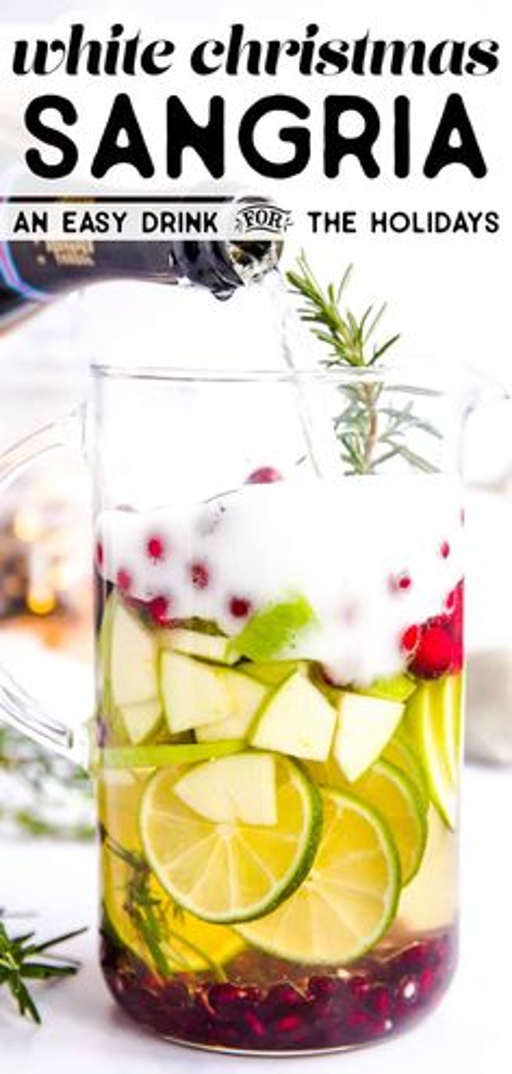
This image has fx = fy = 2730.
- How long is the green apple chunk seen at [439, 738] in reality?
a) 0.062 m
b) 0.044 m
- b) 0.044 m
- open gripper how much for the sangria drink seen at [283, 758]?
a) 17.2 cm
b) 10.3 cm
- b) 10.3 cm
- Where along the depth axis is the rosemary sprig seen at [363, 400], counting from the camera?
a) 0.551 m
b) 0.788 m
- b) 0.788 m
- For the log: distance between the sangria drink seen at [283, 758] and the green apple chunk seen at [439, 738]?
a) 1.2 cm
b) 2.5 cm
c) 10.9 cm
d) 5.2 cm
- d) 5.2 cm
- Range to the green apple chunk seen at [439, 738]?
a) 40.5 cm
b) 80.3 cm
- b) 80.3 cm
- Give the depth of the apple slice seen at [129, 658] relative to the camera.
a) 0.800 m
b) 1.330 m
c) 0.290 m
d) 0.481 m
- a) 0.800 m
